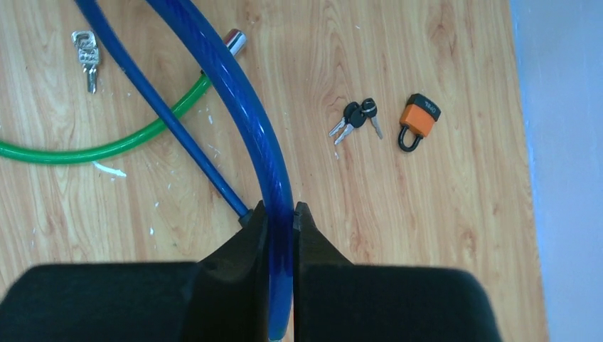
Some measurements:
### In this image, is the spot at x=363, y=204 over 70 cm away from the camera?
No

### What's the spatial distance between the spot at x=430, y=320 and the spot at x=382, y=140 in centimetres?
38.3 cm

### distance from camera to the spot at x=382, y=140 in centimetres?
39.7 cm

